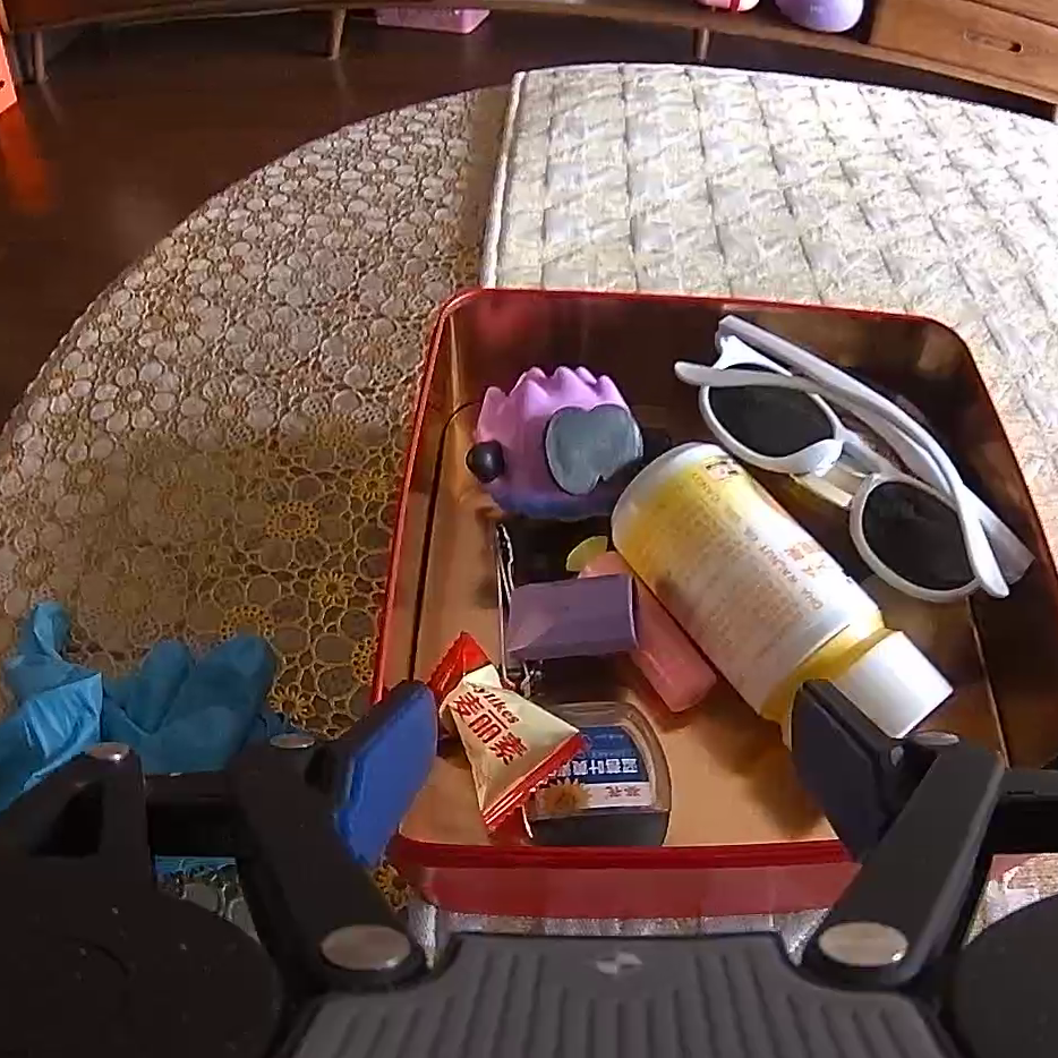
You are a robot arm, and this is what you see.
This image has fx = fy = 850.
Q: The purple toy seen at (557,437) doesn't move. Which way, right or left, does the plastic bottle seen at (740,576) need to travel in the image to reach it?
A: Left
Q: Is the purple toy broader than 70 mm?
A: No
